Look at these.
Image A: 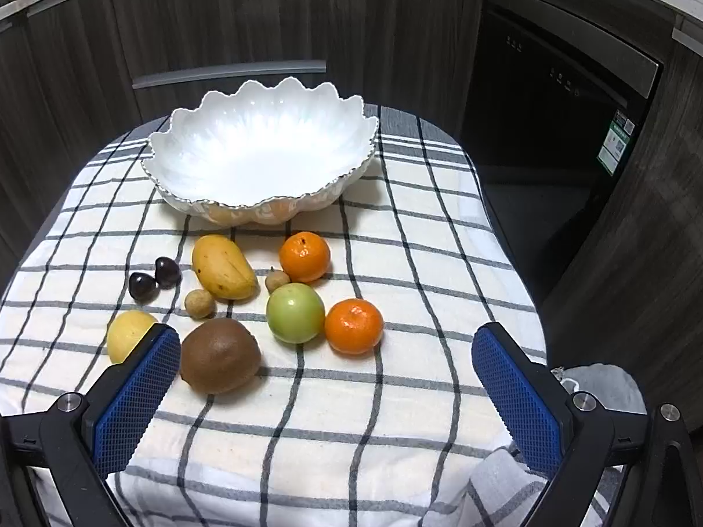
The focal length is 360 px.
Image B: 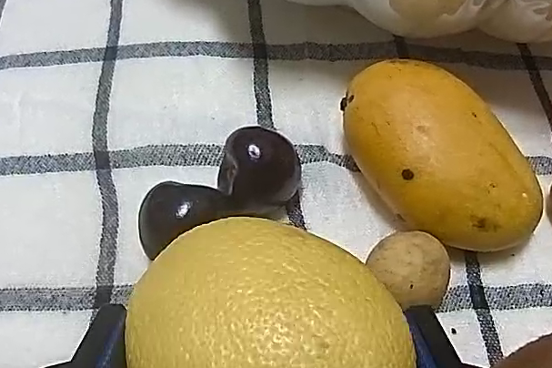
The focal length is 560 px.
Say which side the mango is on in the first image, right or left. left
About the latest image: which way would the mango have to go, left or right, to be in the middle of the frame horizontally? left
